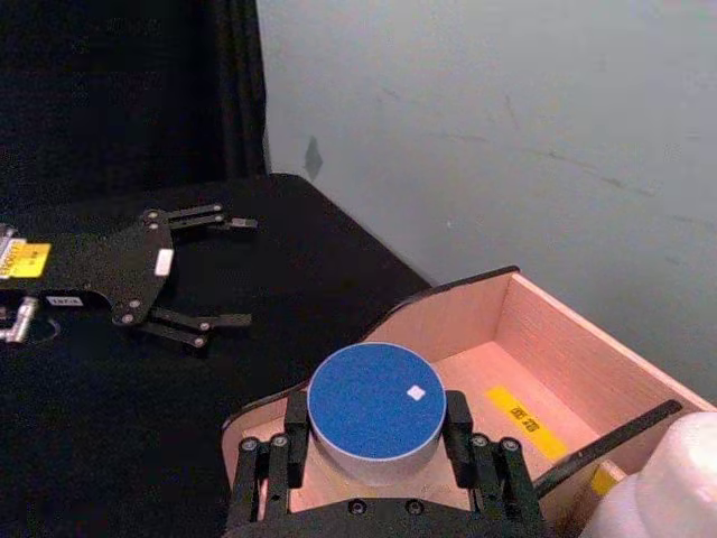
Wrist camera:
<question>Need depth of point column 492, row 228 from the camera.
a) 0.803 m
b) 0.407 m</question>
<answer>b</answer>
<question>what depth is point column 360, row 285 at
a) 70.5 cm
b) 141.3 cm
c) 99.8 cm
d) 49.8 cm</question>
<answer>d</answer>
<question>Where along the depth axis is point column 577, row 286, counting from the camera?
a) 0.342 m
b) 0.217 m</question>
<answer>a</answer>
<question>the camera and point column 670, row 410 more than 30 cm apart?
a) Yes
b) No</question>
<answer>b</answer>
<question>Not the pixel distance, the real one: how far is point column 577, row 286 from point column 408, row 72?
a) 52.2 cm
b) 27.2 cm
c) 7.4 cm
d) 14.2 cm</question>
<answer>b</answer>
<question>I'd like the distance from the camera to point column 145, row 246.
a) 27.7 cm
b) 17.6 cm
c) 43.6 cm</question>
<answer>a</answer>
